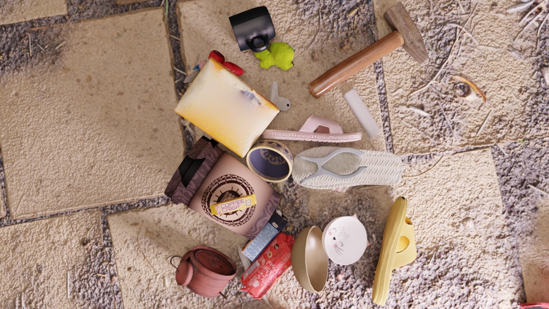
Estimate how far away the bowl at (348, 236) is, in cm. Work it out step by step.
Endpoints: (345, 216), (345, 265)
Physical size ~ 11.9 cm
Size in the image = 265 - 216 = 49 px
Focal length ~ 390 px
Depth = focal length * physical size / size in the image = 390 * 11.9 / 49 = 94.7 cm
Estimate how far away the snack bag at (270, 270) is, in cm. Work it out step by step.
Endpoints: (293, 236), (244, 291)
Physical size ~ 17.7 cm
Size in the image = sqrt((293 - 244)**2 + (291 - 236)**2) = 74 px
Depth = focal length * physical size / size in the image = 390 * 17.7 / 74 = 93.3 cm
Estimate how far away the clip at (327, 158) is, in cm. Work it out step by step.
Endpoints: (300, 158), (361, 151)
Physical size ~ 14.5 cm
Size in the image = sqrt((361 - 300)**2 + (158 - 151)**2) = 61 px
Depth = focal length * physical size / size in the image = 390 * 14.5 / 61 = 92.7 cm
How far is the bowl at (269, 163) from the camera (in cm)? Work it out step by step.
Endpoints: (245, 160), (292, 160)
Physical size ~ 11.4 cm
Size in the image = 292 - 245 = 47 px
Depth = focal length * physical size / size in the image = 390 * 11.4 / 47 = 94.6 cm
